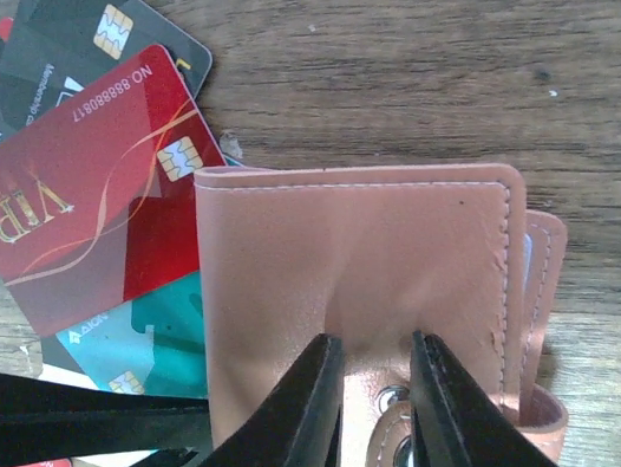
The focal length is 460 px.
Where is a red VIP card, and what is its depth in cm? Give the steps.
Position in the image: (95, 211)
Edges: (54, 109), (149, 291)
Size in the image = sqrt((149 - 54)**2 + (291 - 109)**2) = 205 px
Physical size ~ 5.5 cm
Depth = focal length * physical size / size in the image = 460 * 5.5 / 205 = 12.3 cm
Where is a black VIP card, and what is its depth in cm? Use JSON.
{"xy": [79, 25], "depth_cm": 11.6}
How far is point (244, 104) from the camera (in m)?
0.111
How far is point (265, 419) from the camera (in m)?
0.061
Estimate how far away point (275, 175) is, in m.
0.091
